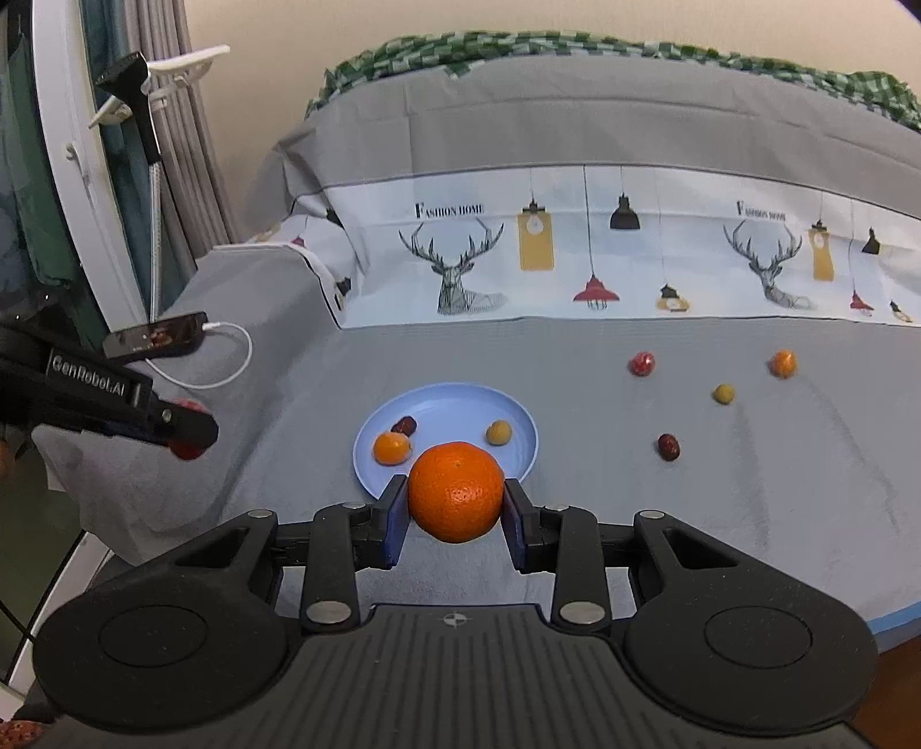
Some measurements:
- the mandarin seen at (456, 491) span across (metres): 0.029
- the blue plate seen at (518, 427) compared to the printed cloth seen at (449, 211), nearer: blue plate
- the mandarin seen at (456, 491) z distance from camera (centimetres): 12.3
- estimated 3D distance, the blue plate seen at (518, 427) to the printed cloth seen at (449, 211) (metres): 0.467
